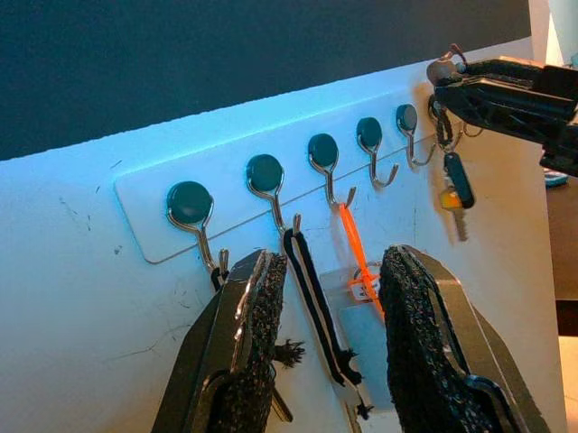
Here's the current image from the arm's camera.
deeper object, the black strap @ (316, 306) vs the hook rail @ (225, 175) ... The black strap
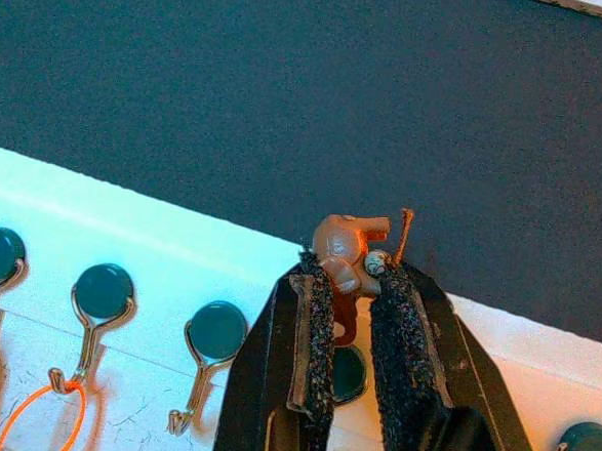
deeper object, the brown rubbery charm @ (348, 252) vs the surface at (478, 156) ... The surface at (478, 156)
